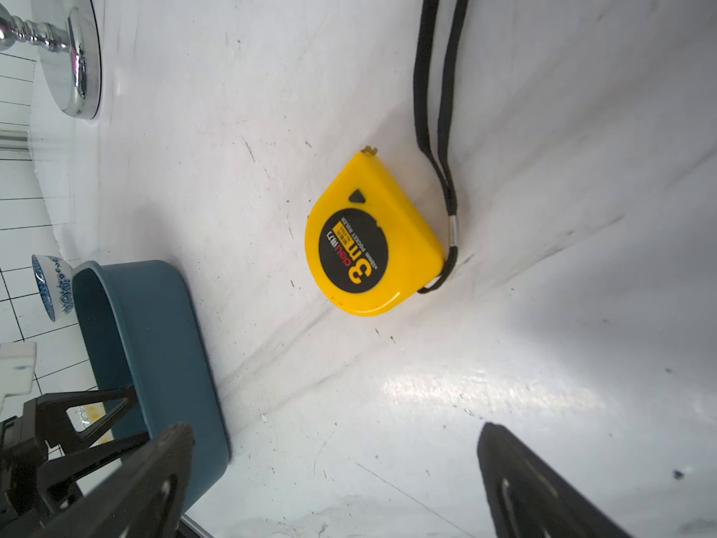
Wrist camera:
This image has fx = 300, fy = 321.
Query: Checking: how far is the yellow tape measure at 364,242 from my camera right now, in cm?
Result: 12.8 cm.
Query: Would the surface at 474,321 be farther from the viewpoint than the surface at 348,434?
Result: No.
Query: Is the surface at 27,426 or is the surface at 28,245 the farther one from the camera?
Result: The surface at 28,245.
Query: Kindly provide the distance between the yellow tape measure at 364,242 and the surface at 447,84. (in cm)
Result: 6.5 cm.
